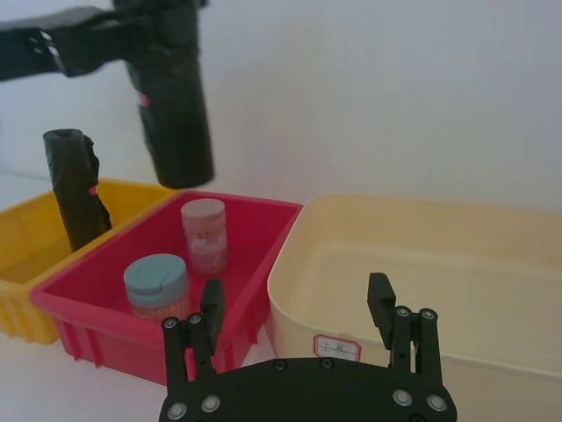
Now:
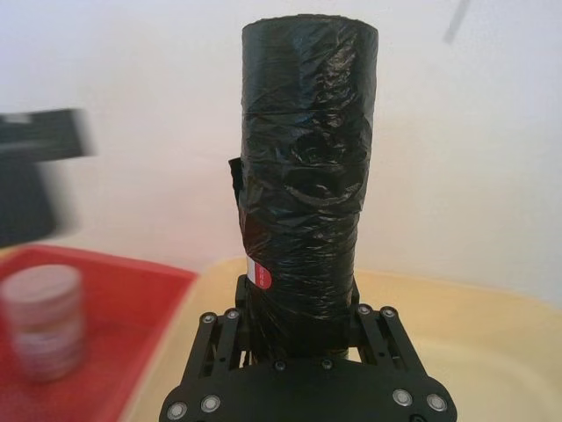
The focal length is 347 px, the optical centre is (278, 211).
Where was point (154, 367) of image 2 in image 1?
[284, 250]
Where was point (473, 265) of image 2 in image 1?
[545, 194]
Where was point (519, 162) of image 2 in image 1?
out of view
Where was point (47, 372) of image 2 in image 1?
[209, 267]
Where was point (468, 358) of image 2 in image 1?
[538, 273]
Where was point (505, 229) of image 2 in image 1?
out of view
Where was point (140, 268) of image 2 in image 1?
[261, 202]
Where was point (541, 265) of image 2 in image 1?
out of view
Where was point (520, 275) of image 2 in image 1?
out of view
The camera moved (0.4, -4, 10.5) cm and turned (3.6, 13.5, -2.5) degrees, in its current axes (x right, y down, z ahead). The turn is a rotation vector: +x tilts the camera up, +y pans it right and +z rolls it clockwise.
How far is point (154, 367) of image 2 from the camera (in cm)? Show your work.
Match in image 1: (284, 250)
Lens distortion: small
Without the rotation = (284, 250) rotated by (-3.6, -13.5, 2.5) degrees = (198, 272)
Disparity in y = 272 - 367 = -95 px
Pixels from centre = 272 - 211 = 61 px
Depth = (focal length * move down - pixels from centre * move ahead) / disparity = (347 * (-4) - 61 * 10.5) / (-95) = (-1388 - 640.5) / (-95) = -2028.5 / (-95) = 21.4 cm
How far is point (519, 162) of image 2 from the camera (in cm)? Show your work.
Match in image 1: out of view, so can't triangulate
Depth ~ 33.9 cm
